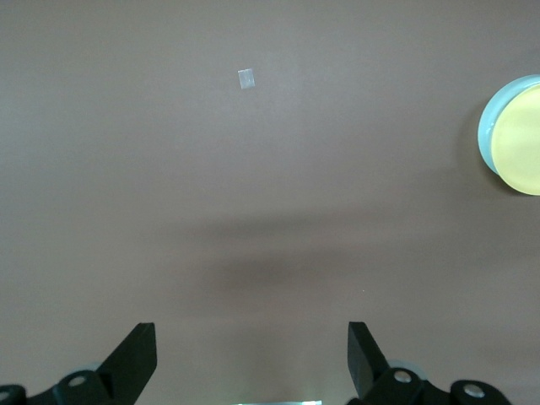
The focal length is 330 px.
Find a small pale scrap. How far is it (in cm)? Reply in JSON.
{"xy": [246, 78], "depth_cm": 55.1}
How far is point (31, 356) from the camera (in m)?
0.673
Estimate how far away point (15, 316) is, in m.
0.654
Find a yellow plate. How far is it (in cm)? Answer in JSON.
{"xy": [516, 131], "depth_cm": 53.8}
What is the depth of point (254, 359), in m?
0.665
